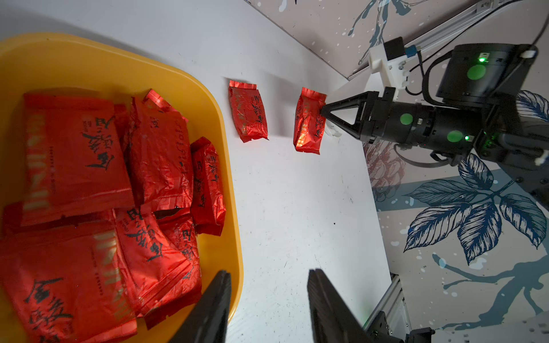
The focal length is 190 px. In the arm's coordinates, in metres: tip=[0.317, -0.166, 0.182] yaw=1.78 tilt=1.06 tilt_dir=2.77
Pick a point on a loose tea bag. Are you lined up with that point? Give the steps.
Loose tea bag: pixel (248, 114)
Where the gripper would land if lowered vertically: (176, 260)
Offset right in the picture ≈ 0.086 m
Offset up in the picture ≈ 0.199 m
Picture right, in the arm's axes = (cos(yaw), sin(yaw)) = (cos(1.78), sin(1.78)) = (-0.208, 0.978)
Picture up, in the arm's axes = (-sin(yaw), cos(yaw)) = (-0.978, -0.208)
Move = offset right × picture right + offset up × picture up = 0.086 × (-0.208, 0.978) + 0.199 × (-0.978, -0.208) = (-0.213, 0.043) m
Goal = tip + move = (0.317, -0.166) + (-0.213, 0.043) = (0.104, -0.123) m
Distance to move = √((-0.213)² + 0.043²) = 0.217 m
Lined up (within 0.02 m)? 0.217 ≥ 0.02, so no
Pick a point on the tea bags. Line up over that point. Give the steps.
Tea bags: pixel (88, 166)
Where the gripper would land if lowered vertically: (176, 260)
Offset right in the picture ≈ -0.078 m
Offset up in the picture ≈ 0.064 m
Picture right, in the arm's axes = (cos(yaw), sin(yaw)) = (cos(1.78), sin(1.78)) = (-0.208, 0.978)
Picture up, in the arm's axes = (-sin(yaw), cos(yaw)) = (-0.978, -0.208)
Move = offset right × picture right + offset up × picture up = -0.078 × (-0.208, 0.978) + 0.064 × (-0.978, -0.208) = (-0.046, -0.090) m
Goal = tip + move = (0.317, -0.166) + (-0.046, -0.090) = (0.271, -0.256) m
Distance to move = √((-0.046)² + (-0.090)²) = 0.101 m
Already lined up (within 0.02 m)? 0.101 ≥ 0.02, so no
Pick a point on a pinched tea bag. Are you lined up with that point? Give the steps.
Pinched tea bag: pixel (308, 124)
Where the gripper would land if lowered vertically: (176, 260)
Offset right in the picture ≈ 0.173 m
Offset up in the picture ≈ 0.191 m
Picture right, in the arm's axes = (cos(yaw), sin(yaw)) = (cos(1.78), sin(1.78)) = (-0.208, 0.978)
Picture up, in the arm's axes = (-sin(yaw), cos(yaw)) = (-0.978, -0.208)
Move = offset right × picture right + offset up × picture up = 0.173 × (-0.208, 0.978) + 0.191 × (-0.978, -0.208) = (-0.223, 0.129) m
Goal = tip + move = (0.317, -0.166) + (-0.223, 0.129) = (0.094, -0.037) m
Distance to move = √((-0.223)² + 0.129²) = 0.258 m
Lined up (within 0.02 m)? 0.258 ≥ 0.02, so no
